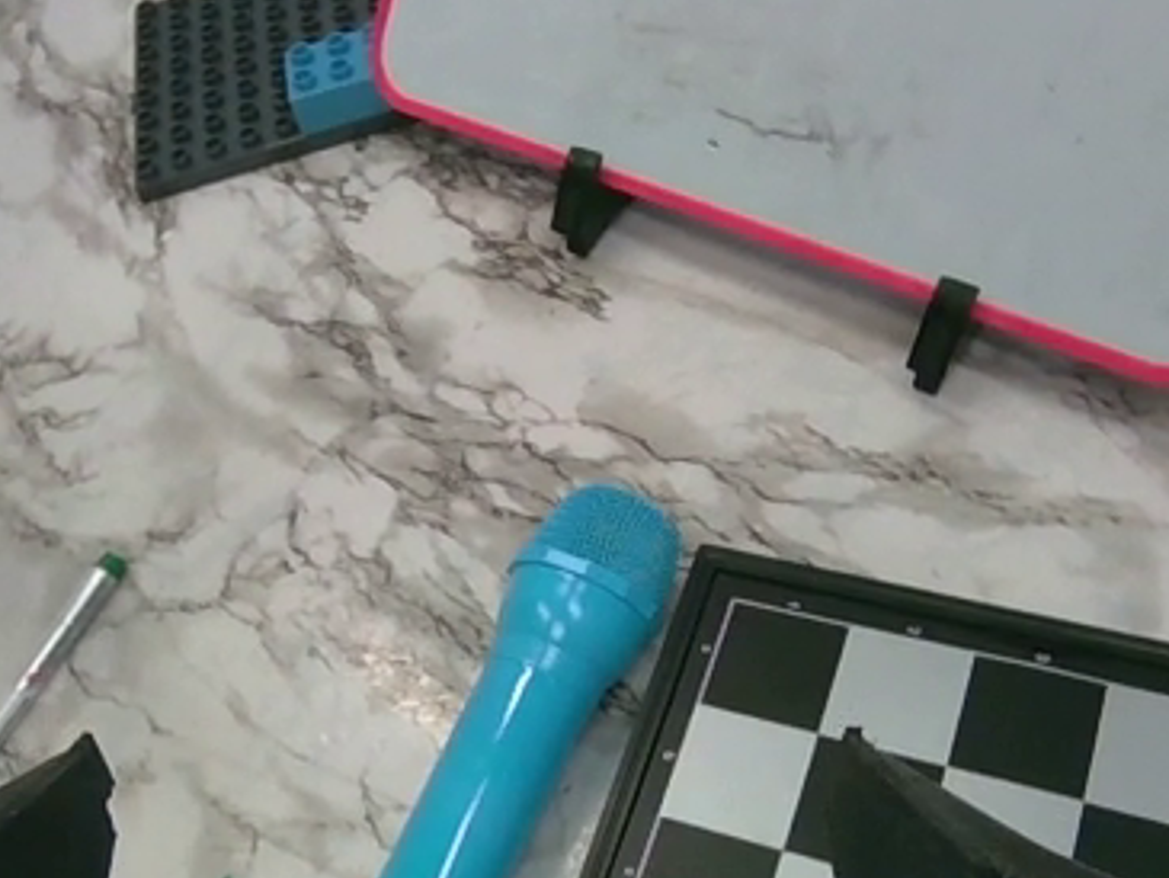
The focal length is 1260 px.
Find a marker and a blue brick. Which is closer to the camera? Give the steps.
Marker: pixel (56, 645), depth: about 45.4 cm
Blue brick: pixel (334, 91), depth: about 52.4 cm
Compare the depths: 45.4 < 52.4
Answer: marker
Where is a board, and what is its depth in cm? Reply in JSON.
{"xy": [1080, 81], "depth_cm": 37.4}
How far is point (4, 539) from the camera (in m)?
0.486
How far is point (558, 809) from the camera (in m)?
0.383
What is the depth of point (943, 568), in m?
0.393
